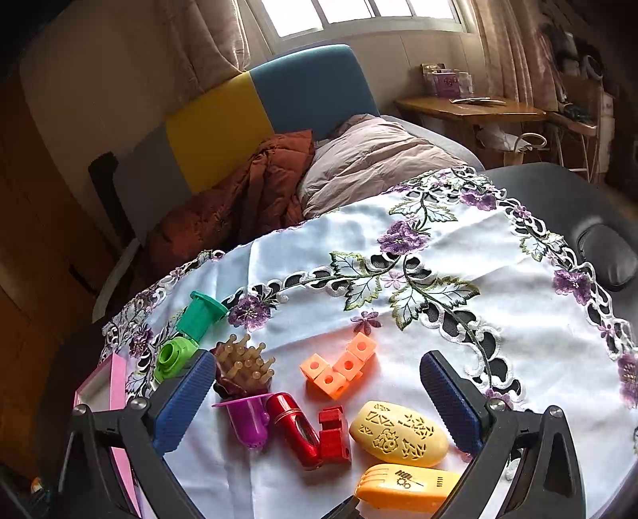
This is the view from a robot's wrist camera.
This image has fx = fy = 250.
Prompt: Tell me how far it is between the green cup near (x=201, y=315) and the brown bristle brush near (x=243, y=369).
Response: 12.8 cm

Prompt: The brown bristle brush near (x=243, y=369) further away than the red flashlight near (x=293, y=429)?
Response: yes

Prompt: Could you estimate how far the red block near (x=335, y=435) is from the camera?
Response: 14.4 cm

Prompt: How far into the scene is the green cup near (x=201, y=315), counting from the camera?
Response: 28.4 cm

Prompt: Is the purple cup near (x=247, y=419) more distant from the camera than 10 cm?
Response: yes

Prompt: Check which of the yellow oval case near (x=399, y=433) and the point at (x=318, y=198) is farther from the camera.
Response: the point at (x=318, y=198)

